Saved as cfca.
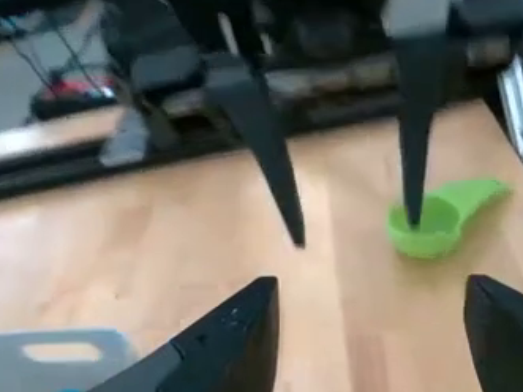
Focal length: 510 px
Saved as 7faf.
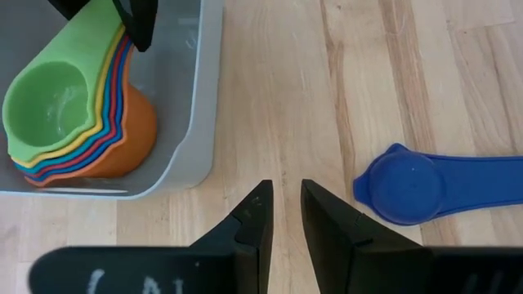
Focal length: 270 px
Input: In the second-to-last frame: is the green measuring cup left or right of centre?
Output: Right.
